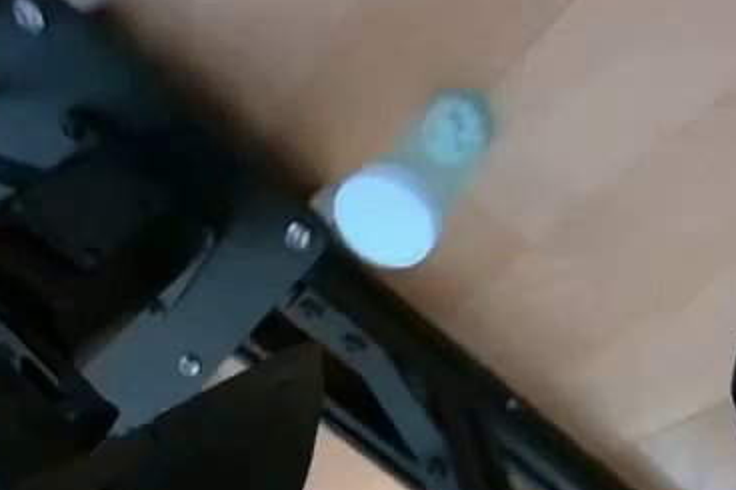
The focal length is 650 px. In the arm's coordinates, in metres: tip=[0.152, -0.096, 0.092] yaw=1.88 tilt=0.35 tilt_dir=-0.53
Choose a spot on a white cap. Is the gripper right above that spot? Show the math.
White cap: pixel (389, 215)
Where the gripper would land: (593, 136)
Offset right in the picture ≈ -0.043 m
Offset up in the picture ≈ -0.002 m
Picture right, in the arm's axes = (cos(yaw), sin(yaw)) = (cos(1.88), sin(1.88)) = (-0.304, 0.953)
Picture up, in the arm's axes = (-sin(yaw), cos(yaw)) = (-0.953, -0.304)
Move = offset right × picture right + offset up × picture up = -0.043 × (-0.304, 0.953) + (-0.002) × (-0.953, -0.304) = (0.015, -0.040) m
Target = tip + move = (0.152, -0.096) + (0.015, -0.040) = (0.167, -0.136) m
Distance to move = √(0.015² + (-0.040)²) = 0.043 m
Lined up (within 0.02 m)? 0.043 ≥ 0.02, so no
